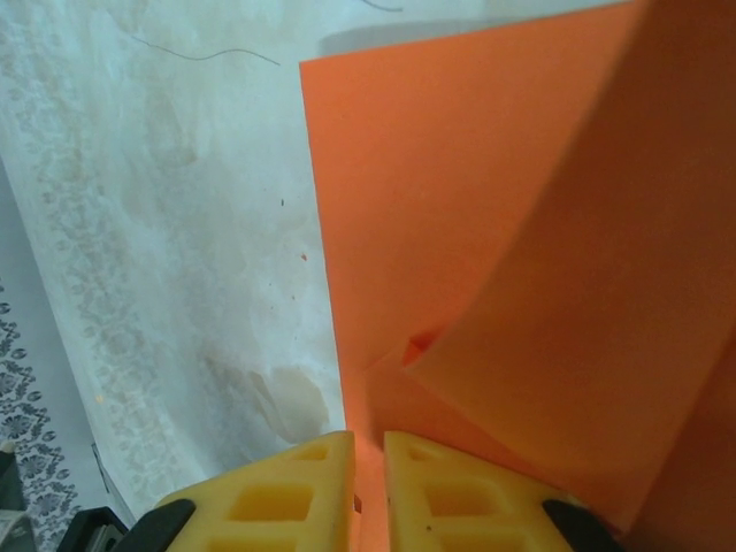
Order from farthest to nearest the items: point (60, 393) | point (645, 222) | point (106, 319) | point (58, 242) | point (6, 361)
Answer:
point (60, 393), point (6, 361), point (58, 242), point (106, 319), point (645, 222)

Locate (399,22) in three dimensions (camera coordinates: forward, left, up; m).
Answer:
(0.065, -0.004, 0.037)

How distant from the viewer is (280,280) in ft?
0.36

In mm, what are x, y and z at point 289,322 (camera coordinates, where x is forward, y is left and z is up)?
(112, 20, -10)

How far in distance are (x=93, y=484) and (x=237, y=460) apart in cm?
58.4

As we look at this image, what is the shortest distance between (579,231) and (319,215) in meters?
0.05

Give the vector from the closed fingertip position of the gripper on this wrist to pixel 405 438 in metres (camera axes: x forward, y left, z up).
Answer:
(-0.010, -0.006, 0.006)

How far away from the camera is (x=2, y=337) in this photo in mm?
522

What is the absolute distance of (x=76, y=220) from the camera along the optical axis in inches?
10.53

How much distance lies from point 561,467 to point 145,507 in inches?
16.89

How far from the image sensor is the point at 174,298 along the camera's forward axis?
0.17 metres

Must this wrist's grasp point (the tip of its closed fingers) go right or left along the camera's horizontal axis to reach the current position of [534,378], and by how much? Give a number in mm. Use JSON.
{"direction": "right", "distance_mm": 23}

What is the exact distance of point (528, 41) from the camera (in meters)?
0.05

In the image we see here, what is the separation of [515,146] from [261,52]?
6.0 cm

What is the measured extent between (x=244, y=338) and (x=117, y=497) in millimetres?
534

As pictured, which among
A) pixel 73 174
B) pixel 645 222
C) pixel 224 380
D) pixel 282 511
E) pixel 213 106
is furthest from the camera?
pixel 73 174

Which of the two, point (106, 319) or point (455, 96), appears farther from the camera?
point (106, 319)

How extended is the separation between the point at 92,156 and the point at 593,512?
0.743 feet

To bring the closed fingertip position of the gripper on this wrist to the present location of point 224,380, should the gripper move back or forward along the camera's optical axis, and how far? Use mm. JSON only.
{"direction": "forward", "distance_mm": 64}

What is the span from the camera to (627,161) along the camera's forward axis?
48mm

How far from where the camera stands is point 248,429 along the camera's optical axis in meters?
0.15

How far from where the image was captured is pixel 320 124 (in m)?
0.08

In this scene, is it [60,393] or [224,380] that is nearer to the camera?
[224,380]

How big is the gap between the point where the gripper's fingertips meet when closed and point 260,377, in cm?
5.3

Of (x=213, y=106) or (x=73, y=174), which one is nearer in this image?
(x=213, y=106)

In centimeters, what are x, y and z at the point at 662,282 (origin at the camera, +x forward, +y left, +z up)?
(4.9, -3.2, 0.0)

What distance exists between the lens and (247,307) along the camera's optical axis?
127 millimetres
